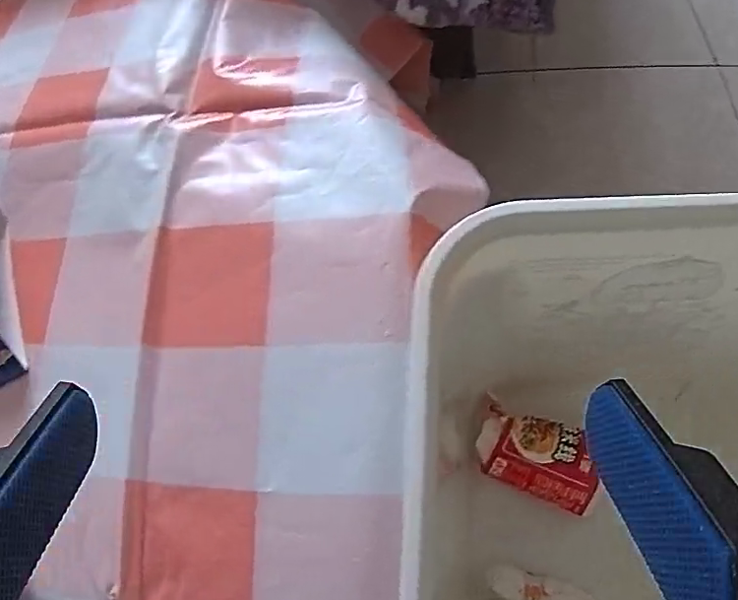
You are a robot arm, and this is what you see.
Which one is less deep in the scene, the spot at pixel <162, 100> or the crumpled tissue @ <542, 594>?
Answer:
The spot at pixel <162, 100>.
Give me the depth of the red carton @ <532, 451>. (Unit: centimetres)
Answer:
40.8 cm.
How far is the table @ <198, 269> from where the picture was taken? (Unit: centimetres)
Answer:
25.3 cm.
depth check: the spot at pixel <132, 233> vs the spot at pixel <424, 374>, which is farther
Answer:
The spot at pixel <132, 233>.
